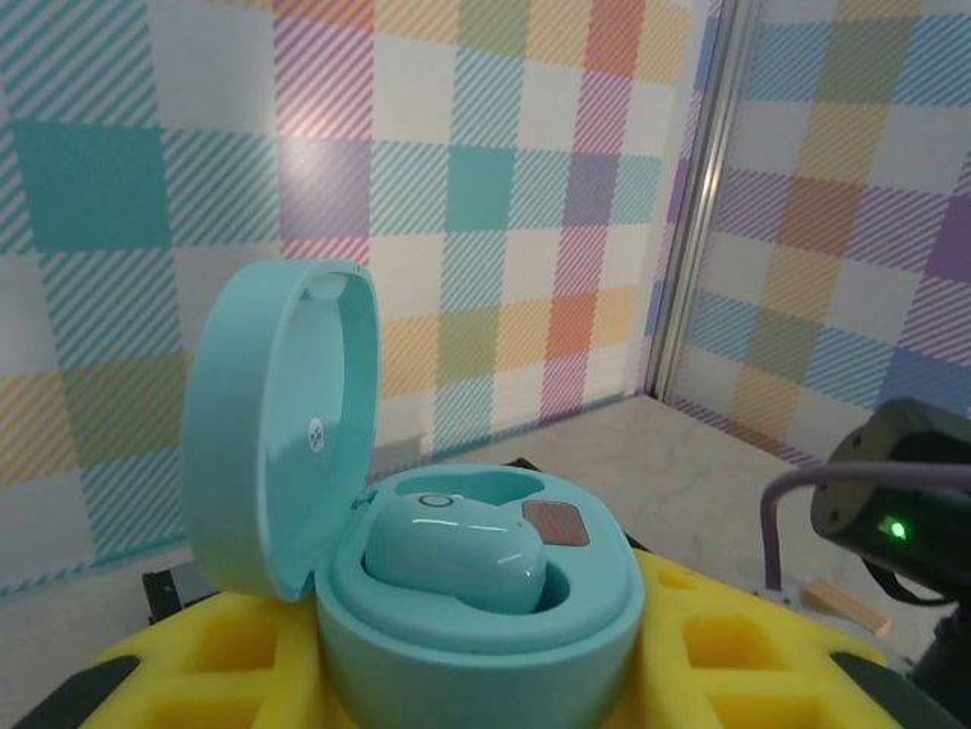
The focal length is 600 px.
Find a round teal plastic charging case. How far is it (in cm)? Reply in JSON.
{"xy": [258, 500], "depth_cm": 5.3}
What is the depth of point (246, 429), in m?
0.052
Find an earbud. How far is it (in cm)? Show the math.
Location: (471, 550)
Endpoints: (371, 525), (545, 573)
Size in the image = sqrt((545 - 371)**2 + (573 - 525)**2) = 180 px
Physical size ~ 2.0 cm
Distance = focal length * physical size / size in the image = 600 * 2.0 / 180 = 6.7 cm
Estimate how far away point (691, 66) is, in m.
0.773
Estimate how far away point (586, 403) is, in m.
0.885
